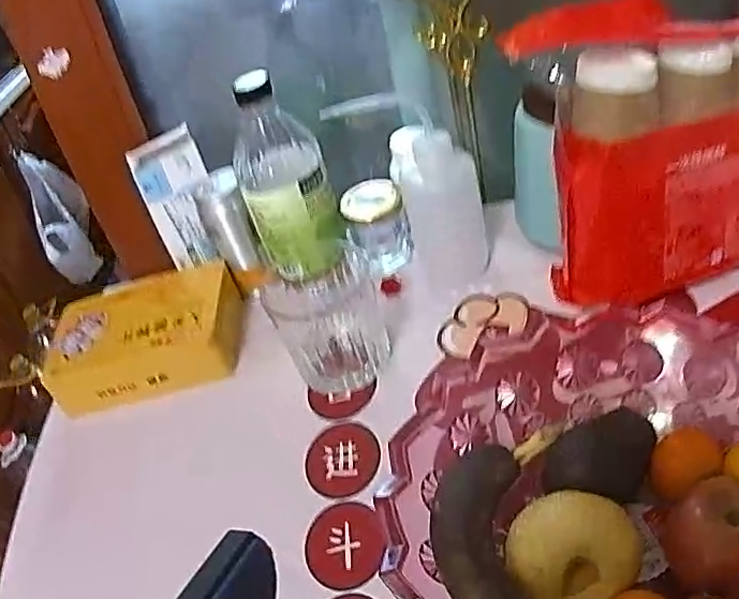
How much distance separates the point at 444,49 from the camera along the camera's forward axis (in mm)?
566

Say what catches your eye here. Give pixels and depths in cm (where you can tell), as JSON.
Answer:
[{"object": "drinking glass", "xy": [327, 320]}, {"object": "dark avocado", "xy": [601, 455], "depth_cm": 34.4}, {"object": "red apple", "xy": [717, 529], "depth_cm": 28.1}, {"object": "blackened banana", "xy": [471, 557], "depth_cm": 30.9}, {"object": "yellow pear", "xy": [573, 552], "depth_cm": 29.6}, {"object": "yellow carton", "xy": [143, 338], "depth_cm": 53.5}]

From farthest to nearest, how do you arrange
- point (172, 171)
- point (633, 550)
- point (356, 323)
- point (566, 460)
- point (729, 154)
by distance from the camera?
1. point (172, 171)
2. point (356, 323)
3. point (729, 154)
4. point (566, 460)
5. point (633, 550)

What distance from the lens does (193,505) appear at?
1.495 feet

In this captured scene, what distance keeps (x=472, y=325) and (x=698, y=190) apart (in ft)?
0.668

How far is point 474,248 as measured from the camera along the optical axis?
1.791ft

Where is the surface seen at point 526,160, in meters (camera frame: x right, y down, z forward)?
(0.124, -0.115, 0.520)

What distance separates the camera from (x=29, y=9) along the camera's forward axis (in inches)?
19.32

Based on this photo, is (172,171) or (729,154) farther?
(172,171)

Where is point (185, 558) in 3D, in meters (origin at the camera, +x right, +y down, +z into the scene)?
(-0.136, 0.175, 0.425)

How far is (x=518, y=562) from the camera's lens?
30.5 centimetres

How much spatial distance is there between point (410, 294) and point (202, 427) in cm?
20.5

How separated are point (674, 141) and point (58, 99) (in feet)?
1.727

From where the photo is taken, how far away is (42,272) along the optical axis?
1.639 meters

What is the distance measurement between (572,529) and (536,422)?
0.104 metres

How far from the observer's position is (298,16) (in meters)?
0.548

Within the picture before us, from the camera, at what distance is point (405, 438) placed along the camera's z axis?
0.368m
